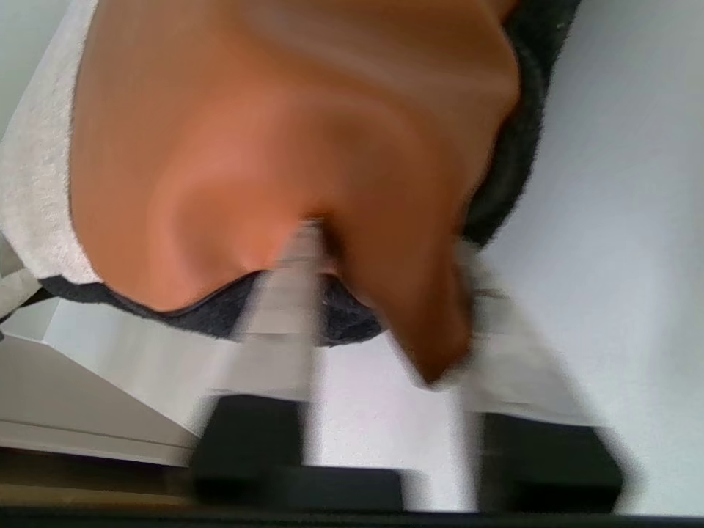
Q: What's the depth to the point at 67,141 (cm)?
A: About 20.4 cm from the camera.
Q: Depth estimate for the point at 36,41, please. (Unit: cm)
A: Looks like 45.7 cm.
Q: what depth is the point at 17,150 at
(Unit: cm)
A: That's 23.9 cm.
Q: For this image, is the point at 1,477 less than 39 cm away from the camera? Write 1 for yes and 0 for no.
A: 0
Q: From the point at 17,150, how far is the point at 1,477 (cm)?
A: Just about 55.2 cm.
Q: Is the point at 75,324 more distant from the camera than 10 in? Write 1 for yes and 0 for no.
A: 1
